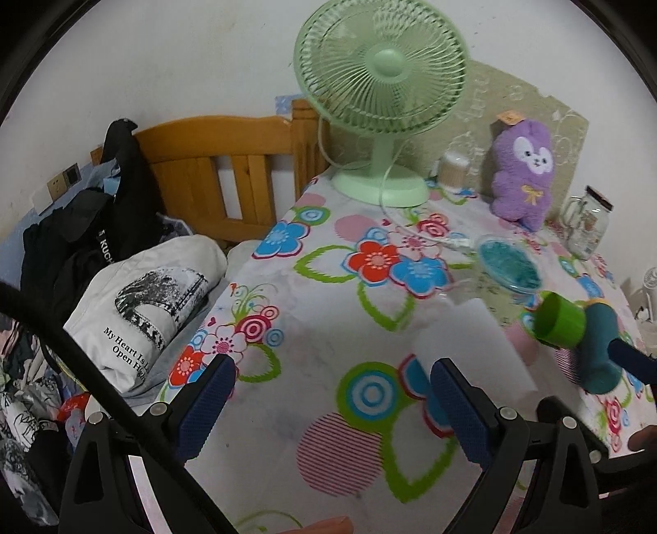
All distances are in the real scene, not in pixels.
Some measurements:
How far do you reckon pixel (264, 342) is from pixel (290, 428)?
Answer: 7.6 cm
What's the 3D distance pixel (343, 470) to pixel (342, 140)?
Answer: 54.0 cm
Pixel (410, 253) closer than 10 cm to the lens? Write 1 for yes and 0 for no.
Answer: 0
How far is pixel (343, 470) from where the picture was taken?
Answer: 13.5 cm
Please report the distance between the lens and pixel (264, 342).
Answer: 20.2 cm
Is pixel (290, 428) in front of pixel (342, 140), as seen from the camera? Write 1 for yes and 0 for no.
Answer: 1
